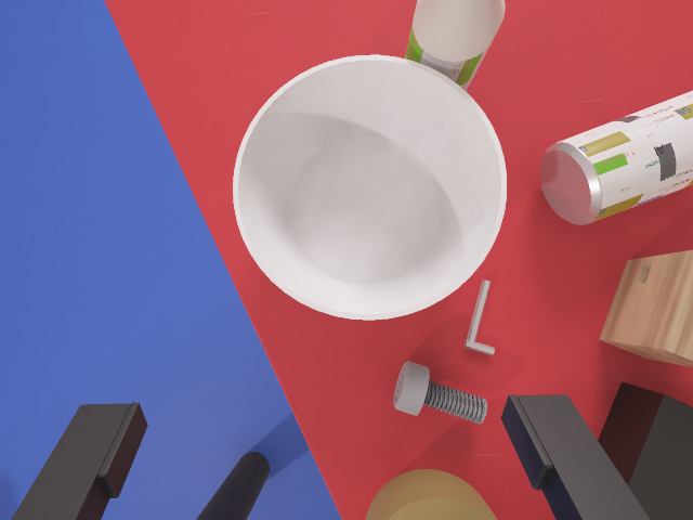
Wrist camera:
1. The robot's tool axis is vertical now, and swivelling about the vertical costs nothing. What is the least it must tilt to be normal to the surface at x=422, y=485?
90 degrees
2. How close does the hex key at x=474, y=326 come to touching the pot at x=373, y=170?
0.043 metres
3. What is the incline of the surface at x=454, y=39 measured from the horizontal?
60 degrees
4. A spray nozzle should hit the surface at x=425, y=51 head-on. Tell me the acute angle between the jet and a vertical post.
90 degrees
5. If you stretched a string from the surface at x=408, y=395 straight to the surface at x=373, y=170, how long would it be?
0.188 metres
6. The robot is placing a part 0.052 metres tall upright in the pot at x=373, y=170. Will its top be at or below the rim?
yes
